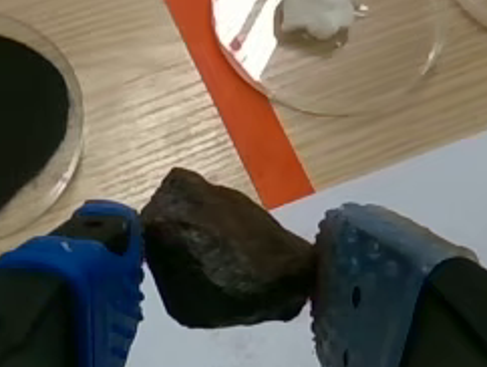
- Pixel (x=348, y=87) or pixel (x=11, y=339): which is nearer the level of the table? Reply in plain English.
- The one that's lower is pixel (x=348, y=87).
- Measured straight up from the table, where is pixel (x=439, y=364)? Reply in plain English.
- Pixel (x=439, y=364) is 15.4 cm above the table.
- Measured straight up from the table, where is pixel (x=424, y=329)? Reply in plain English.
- Relative to the table, the height of pixel (x=424, y=329) is 15.1 cm.
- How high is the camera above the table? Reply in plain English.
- The lens's height over the table is 25.9 cm.
